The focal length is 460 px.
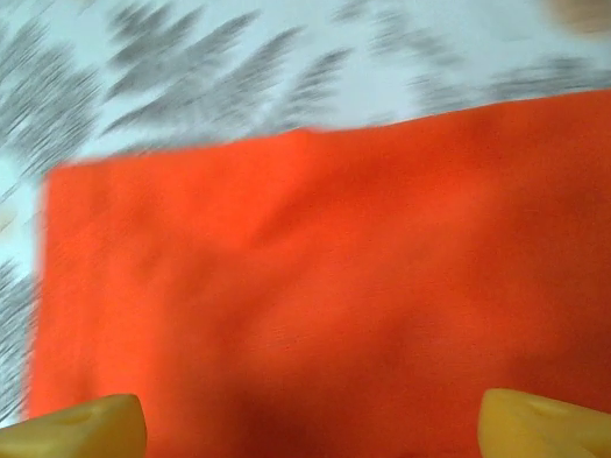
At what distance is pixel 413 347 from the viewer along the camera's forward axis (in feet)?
0.419

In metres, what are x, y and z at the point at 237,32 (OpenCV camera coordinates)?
(-0.025, -0.072, 0.167)

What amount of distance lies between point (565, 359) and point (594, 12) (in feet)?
0.396

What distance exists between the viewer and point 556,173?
0.139 metres

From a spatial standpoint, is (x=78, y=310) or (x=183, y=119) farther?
(x=183, y=119)

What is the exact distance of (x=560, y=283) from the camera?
131mm

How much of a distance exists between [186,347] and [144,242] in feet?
0.115

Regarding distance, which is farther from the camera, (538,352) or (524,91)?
(524,91)

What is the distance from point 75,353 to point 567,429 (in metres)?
0.127

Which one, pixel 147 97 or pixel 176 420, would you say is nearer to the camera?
pixel 176 420

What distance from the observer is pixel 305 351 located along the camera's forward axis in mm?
128

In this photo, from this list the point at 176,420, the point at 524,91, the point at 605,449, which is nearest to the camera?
the point at 605,449

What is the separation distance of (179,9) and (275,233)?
0.320 ft

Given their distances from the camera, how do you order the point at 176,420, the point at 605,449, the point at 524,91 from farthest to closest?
1. the point at 524,91
2. the point at 176,420
3. the point at 605,449

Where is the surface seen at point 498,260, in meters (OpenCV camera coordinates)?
(0.057, 0.009, 0.133)

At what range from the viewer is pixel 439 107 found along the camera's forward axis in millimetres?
153

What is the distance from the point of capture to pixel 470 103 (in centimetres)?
15.3

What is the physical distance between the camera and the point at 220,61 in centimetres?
16.4

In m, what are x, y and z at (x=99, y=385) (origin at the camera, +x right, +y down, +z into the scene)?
(-0.059, 0.045, 0.129)

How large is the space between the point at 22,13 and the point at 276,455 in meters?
0.186

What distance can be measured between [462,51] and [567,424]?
0.418ft

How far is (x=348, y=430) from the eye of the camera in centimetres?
12.2

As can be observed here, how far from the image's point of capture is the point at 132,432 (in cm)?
8.7
